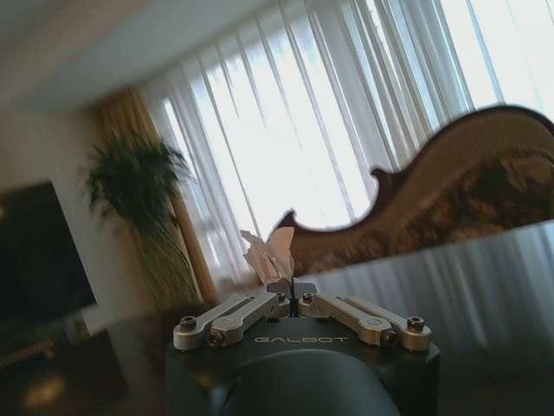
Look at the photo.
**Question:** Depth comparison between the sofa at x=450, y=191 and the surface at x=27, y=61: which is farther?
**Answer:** The surface at x=27, y=61.

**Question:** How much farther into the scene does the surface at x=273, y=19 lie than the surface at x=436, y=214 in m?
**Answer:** 1.00m.

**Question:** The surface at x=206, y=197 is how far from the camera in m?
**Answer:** 2.93m.

